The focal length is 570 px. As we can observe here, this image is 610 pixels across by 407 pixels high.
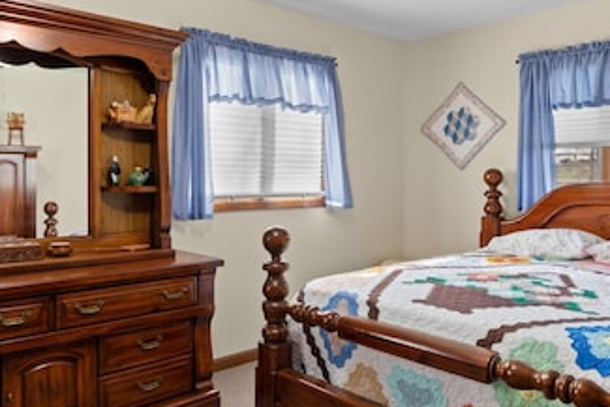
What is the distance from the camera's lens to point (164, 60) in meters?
3.12

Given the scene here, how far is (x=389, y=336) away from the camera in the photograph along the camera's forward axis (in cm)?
233

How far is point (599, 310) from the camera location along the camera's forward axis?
2.34 metres

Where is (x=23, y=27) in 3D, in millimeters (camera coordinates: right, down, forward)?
(-1339, -838, 2570)

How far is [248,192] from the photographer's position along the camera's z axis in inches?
156

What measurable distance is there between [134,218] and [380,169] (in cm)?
240

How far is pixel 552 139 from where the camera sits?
14.0 ft

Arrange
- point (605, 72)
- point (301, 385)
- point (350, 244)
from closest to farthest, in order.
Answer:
1. point (301, 385)
2. point (605, 72)
3. point (350, 244)

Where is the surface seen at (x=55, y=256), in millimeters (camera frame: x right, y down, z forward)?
(-1260, 263, 2769)

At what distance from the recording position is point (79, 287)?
2530mm

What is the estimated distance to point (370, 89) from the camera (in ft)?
15.9

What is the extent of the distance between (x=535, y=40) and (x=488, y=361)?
3.11 metres

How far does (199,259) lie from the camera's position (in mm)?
3084

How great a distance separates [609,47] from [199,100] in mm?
2712

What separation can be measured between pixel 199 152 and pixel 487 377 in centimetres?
215

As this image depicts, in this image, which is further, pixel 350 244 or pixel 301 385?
pixel 350 244

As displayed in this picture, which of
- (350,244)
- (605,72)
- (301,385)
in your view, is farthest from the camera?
(350,244)

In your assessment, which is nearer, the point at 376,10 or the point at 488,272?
the point at 488,272

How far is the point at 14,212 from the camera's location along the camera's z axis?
8.88ft

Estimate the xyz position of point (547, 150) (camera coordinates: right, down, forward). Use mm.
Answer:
(1706, -382, 4265)

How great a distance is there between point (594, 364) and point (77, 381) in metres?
2.07

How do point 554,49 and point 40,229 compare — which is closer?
point 40,229

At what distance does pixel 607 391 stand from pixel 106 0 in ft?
9.70
